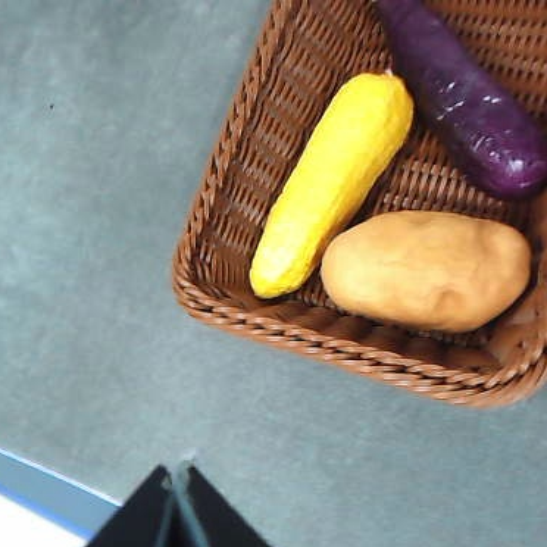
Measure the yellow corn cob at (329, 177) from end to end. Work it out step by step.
Actual span ≈ 13.0 cm
Edges: (255, 290), (396, 78)
Span in pixels = √((396 - 255)² + (290 - 78)²) = 255 px
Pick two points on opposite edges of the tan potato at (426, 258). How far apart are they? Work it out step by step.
Actual span ≈ 5.3 cm
Edges: (419, 327), (431, 213)
Span in pixels = √((431 - 419)² + (327 - 213)²) = 115 px
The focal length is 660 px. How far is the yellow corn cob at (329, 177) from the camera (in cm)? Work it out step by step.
Distance from the camera = focal length × actual span / span in pixels = 660 × 13.0 / 255 = 33.6 cm
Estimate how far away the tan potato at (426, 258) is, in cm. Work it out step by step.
Distance from the camera = focal length × actual span / span in pixels = 660 × 5.3 / 115 = 30.4 cm
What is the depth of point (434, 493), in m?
0.340
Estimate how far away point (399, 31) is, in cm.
35.6
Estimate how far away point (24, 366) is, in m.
0.468
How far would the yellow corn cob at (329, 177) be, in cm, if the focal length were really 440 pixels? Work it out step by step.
Distance from the camera = focal length × actual span / span in pixels = 440 × 13.0 / 255 = 22.4 cm
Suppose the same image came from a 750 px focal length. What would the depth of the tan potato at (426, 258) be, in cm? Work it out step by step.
Distance from the camera = focal length × actual span / span in pixels = 750 × 5.3 / 115 = 34.6 cm
